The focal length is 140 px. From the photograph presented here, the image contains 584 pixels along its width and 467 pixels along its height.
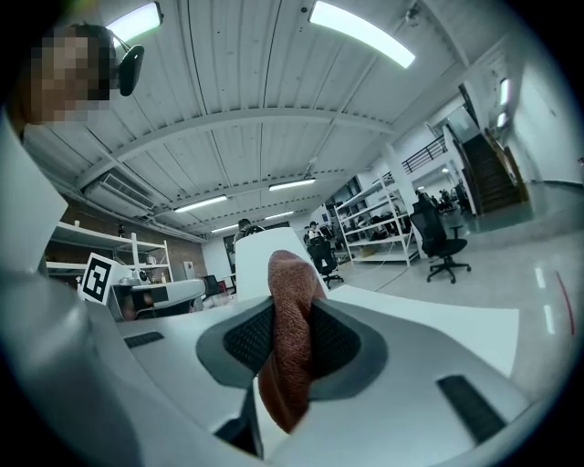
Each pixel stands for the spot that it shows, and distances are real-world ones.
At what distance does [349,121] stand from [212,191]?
3.245m

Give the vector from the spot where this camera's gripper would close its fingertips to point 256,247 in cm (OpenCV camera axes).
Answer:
(-6.4, -1.9, 15.8)

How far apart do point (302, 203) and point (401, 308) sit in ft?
15.728

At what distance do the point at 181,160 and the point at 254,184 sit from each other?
174.9cm

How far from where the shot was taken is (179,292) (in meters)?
0.126

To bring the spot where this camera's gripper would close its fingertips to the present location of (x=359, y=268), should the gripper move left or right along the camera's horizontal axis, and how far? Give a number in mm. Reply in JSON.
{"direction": "right", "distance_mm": 1747}

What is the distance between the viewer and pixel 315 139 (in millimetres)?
2351

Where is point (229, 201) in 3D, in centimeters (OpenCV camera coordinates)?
(-187.2, -86.1, 379.7)

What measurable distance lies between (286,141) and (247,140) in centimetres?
70.8

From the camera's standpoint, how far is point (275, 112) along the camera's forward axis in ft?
4.839

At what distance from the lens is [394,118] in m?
1.926

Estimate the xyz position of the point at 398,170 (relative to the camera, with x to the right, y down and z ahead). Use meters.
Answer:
(2.220, -1.277, 2.373)

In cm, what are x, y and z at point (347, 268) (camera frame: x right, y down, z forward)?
(154.3, 109.6, 373.0)

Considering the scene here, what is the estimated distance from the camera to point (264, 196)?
4.229 metres

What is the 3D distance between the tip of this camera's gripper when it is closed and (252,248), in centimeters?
17.7

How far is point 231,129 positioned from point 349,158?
290.9cm

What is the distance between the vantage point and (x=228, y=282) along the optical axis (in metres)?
4.878

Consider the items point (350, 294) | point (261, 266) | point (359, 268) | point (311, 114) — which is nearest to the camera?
point (261, 266)

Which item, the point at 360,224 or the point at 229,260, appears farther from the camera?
the point at 229,260

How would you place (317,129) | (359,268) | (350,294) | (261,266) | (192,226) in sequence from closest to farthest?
(261,266) < (350,294) < (317,129) < (359,268) < (192,226)

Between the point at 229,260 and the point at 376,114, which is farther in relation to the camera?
the point at 229,260

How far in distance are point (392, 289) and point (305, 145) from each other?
9.786 ft

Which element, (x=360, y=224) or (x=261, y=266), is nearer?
(x=261, y=266)

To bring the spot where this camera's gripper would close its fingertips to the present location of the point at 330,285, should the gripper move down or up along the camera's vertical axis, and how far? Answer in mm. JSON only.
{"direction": "down", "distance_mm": 1171}

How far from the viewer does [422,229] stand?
63.29 inches

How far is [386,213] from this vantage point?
2816 mm

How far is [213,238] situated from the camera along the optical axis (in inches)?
185.87
